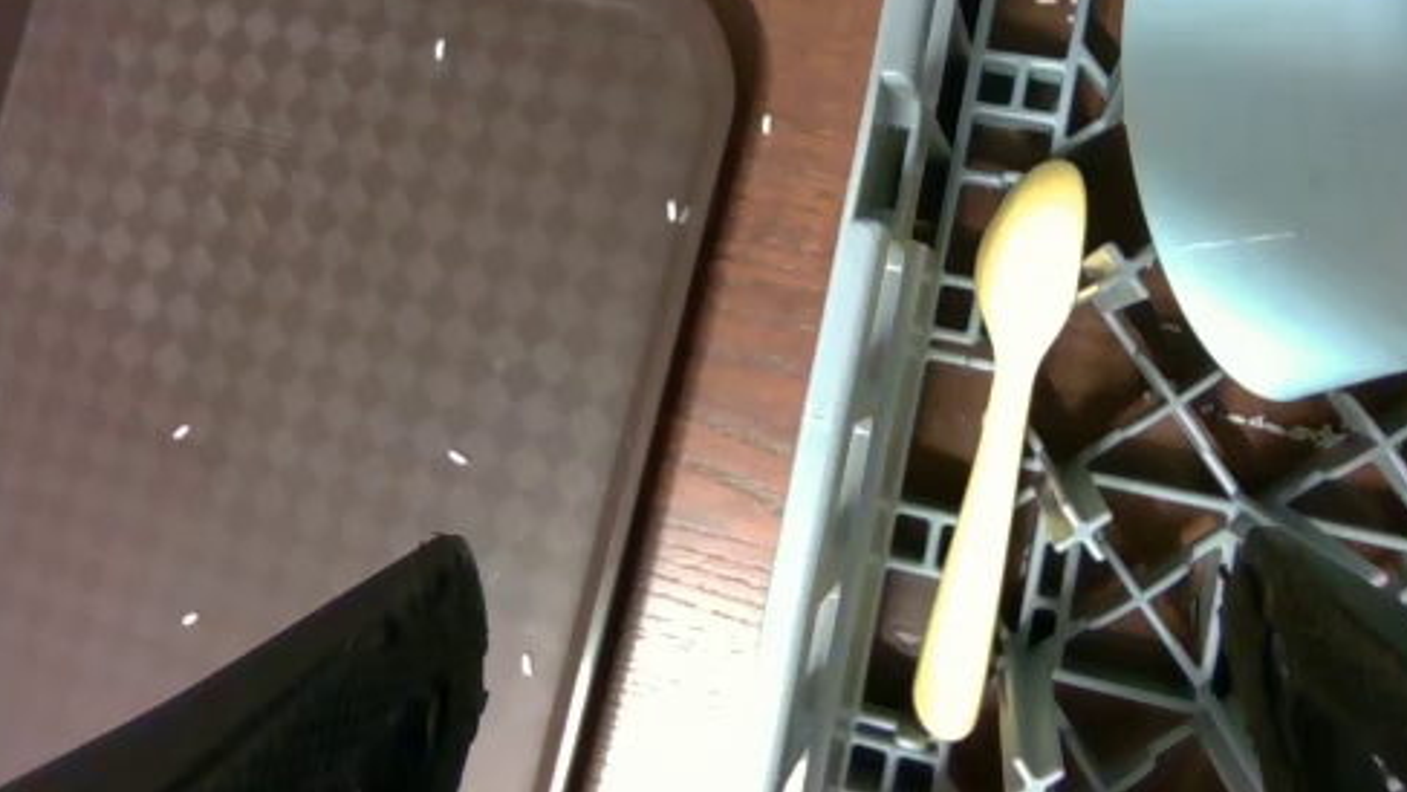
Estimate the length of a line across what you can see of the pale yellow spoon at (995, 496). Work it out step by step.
Physical size ≈ 15.4 cm
Opposite edges: (960, 738), (1044, 164)
Size in pixels = sqrt((1044 - 960)^2 + (738 - 164)^2) = 580 px
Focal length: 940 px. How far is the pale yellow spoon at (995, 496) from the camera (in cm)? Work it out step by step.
Distance from the camera = focal length * physical size / size in pixels = 940 * 15.4 / 580 = 25.0 cm
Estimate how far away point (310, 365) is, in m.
0.319
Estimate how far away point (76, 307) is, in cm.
33.7
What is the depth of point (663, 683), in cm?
29.3
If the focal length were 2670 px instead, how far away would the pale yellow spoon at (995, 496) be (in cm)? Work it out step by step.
Distance from the camera = focal length * physical size / size in pixels = 2670 * 15.4 / 580 = 70.9 cm
